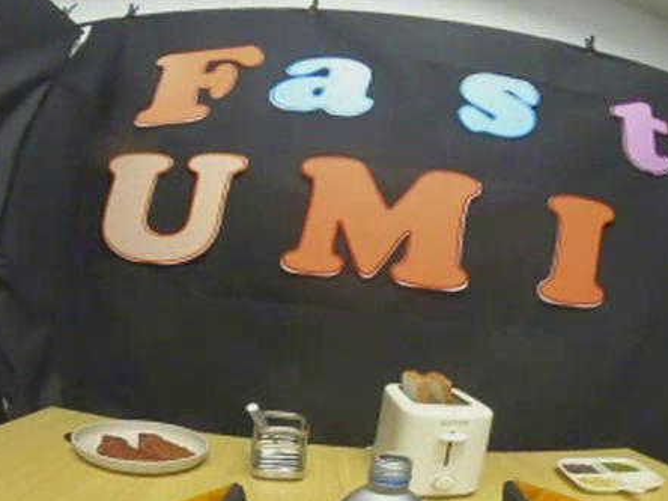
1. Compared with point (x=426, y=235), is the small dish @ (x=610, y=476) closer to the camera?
Yes
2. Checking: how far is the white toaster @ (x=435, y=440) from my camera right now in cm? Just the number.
55.5
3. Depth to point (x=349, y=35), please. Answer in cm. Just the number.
115.4
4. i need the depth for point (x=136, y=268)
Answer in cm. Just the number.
105.3
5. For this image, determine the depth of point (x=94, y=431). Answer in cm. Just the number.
69.3
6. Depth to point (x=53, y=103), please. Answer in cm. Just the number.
115.7
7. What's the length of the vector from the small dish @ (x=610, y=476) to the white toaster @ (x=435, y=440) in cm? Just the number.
36.8
